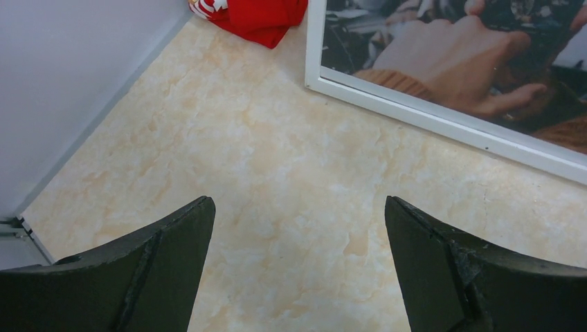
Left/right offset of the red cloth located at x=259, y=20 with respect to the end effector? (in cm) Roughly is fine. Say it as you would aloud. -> Left by six centimetres.
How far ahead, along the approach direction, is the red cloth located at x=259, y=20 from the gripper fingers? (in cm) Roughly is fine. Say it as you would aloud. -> Thirty-eight centimetres.
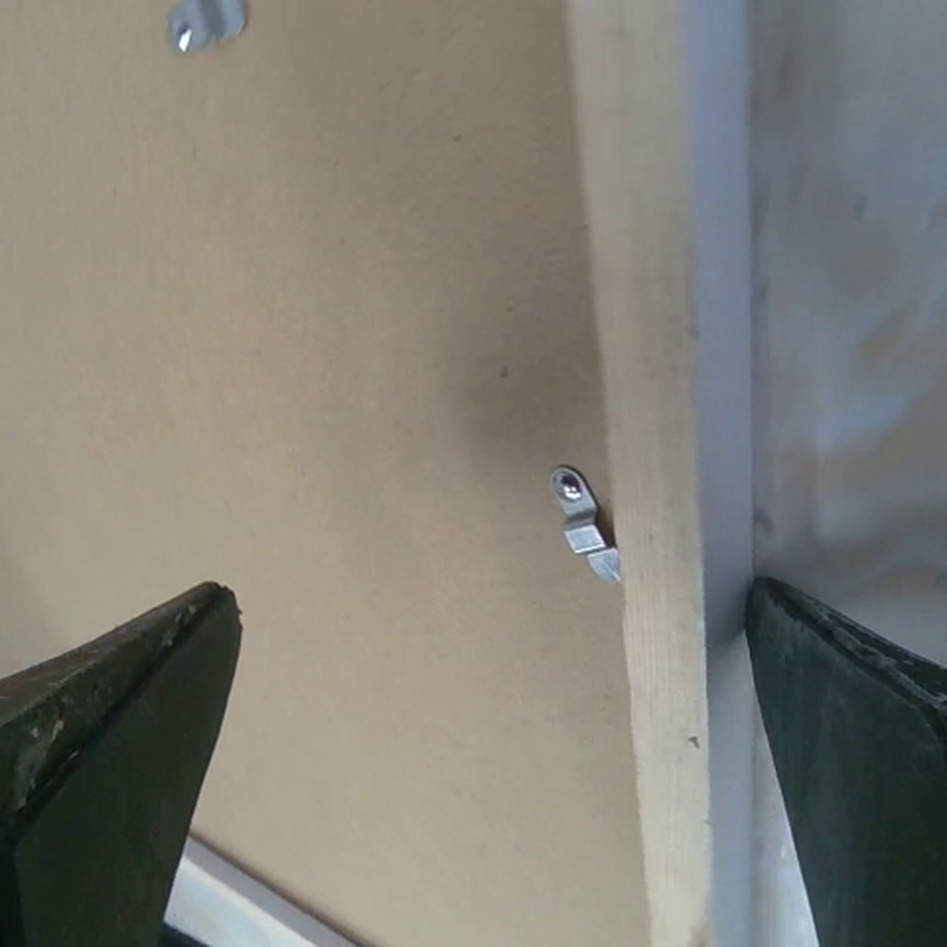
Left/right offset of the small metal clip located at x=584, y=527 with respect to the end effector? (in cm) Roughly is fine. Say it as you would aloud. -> Right by two centimetres.
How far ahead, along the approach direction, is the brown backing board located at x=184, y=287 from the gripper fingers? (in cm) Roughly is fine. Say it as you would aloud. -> Nine centimetres.
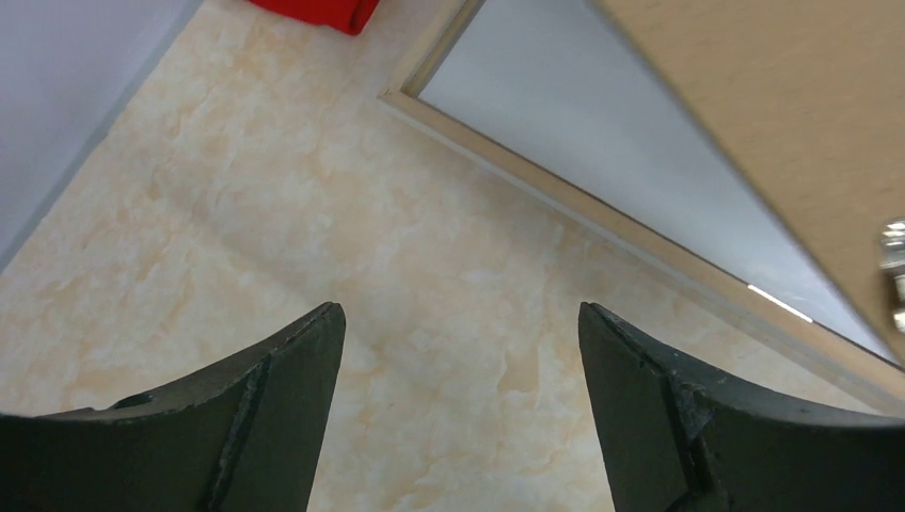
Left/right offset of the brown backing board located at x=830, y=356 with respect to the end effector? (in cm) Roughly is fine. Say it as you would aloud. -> Right by twenty-four centimetres.
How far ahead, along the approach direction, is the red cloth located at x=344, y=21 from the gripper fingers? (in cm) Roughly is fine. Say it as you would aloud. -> Thirty-four centimetres.
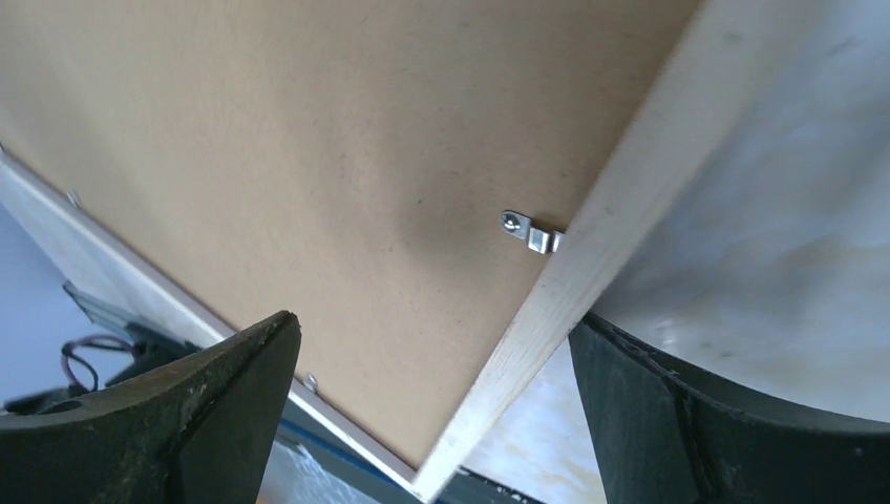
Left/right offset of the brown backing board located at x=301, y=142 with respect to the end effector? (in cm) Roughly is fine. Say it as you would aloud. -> Left by five centimetres.
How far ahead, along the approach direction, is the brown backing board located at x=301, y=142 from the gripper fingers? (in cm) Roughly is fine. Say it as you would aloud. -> Six centimetres.
